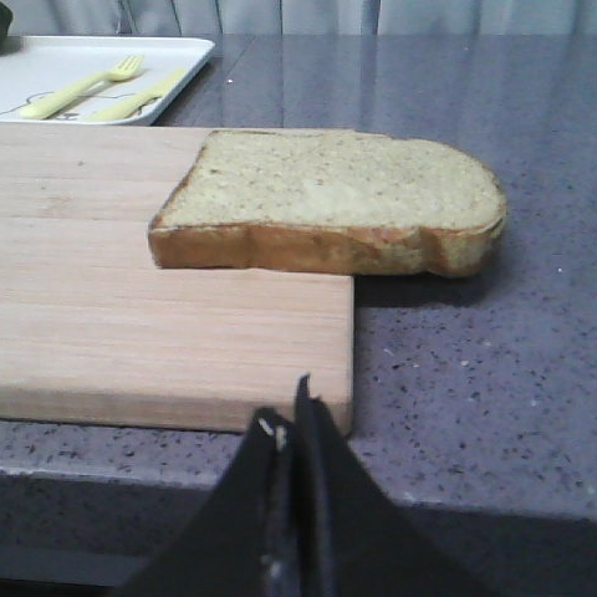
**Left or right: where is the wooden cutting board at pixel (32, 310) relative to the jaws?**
Left, that's it.

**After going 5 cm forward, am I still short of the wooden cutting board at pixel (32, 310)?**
yes

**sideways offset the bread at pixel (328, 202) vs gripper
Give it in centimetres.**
1.7 cm right, approximately.

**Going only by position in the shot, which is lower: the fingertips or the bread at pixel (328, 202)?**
The fingertips are lower in the shot.

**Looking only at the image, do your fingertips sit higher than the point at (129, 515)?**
Yes.

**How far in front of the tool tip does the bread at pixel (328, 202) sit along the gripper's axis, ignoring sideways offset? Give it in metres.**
0.154 m in the pointing direction.

